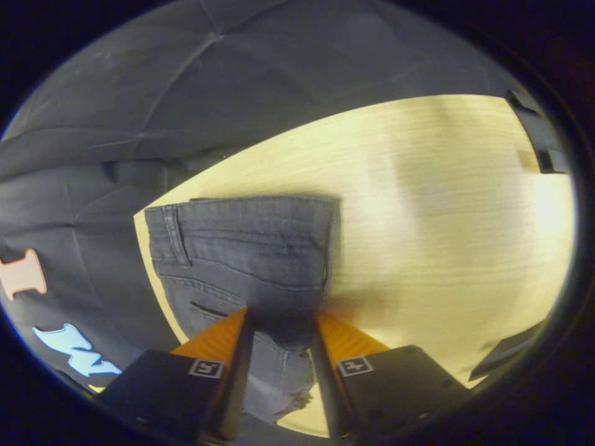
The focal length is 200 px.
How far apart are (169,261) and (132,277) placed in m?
0.468

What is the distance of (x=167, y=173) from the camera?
526mm

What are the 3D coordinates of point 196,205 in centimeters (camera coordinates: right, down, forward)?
(-7.2, -1.4, 12.9)

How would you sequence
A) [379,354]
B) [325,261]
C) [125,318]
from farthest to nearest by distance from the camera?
[125,318] > [325,261] > [379,354]

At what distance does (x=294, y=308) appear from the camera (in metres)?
0.122

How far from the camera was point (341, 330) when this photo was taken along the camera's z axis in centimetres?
9.7

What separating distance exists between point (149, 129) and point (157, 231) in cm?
34.7

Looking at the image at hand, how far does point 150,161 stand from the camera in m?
0.467

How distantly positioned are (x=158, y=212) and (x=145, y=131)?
343 millimetres

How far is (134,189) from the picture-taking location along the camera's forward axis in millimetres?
428

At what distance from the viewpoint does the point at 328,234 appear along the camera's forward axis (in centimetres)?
10.8

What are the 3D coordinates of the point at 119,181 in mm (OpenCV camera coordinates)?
(-499, -140, 386)

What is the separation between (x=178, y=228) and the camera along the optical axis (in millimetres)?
135

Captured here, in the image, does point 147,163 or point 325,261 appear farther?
point 147,163

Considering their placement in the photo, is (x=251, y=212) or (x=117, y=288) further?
(x=117, y=288)

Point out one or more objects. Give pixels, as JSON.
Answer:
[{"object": "pale wooden table", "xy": [439, 217]}]

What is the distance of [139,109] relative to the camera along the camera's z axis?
8.67 inches
